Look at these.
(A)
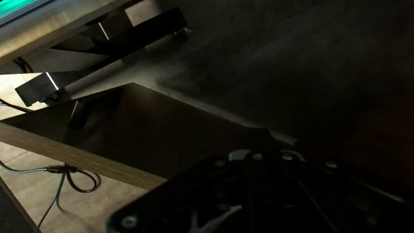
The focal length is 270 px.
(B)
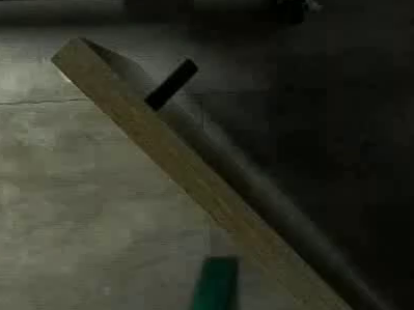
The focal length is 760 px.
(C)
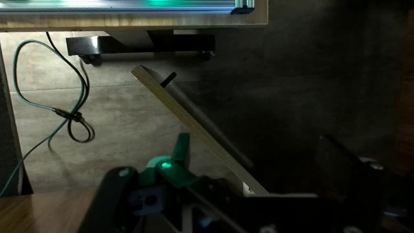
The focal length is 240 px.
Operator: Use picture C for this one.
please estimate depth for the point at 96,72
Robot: 44.2 inches
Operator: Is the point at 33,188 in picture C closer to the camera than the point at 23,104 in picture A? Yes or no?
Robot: No
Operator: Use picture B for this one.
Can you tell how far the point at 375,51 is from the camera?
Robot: 48.0 inches
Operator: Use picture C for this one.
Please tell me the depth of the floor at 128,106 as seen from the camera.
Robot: 46.5 inches
